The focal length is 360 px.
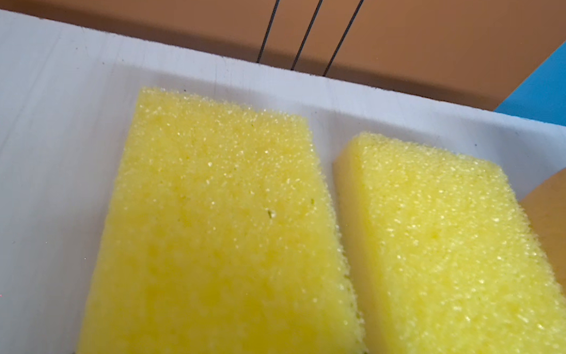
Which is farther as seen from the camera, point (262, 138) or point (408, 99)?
point (408, 99)

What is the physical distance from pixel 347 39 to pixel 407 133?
7.60 inches

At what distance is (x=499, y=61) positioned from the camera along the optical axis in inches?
15.78

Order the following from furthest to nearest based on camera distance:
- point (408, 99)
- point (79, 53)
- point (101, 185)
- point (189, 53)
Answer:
point (408, 99)
point (189, 53)
point (79, 53)
point (101, 185)

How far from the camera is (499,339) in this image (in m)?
0.122

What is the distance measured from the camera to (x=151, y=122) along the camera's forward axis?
12.3 cm

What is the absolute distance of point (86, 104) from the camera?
143 mm

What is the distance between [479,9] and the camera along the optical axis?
353 mm

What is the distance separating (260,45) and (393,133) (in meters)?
0.208

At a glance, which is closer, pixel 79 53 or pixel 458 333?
pixel 458 333

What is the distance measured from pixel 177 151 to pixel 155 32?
0.267m

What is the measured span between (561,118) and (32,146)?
0.546 m

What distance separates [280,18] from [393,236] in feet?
0.875

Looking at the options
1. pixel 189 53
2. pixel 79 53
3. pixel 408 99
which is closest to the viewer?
pixel 79 53

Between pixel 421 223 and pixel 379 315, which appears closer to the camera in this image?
pixel 379 315

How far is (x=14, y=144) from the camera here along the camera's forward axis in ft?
0.399

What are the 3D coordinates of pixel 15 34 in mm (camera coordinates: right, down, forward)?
(-128, -64, 151)

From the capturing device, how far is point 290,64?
1.257 feet

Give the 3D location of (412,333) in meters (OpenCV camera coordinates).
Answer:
(0.036, 0.043, 0.114)

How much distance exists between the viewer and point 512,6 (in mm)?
354

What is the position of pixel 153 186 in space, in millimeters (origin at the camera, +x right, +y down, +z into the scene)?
(-41, 3, 107)

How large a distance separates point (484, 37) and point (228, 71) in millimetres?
297

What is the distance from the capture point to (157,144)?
0.387 ft
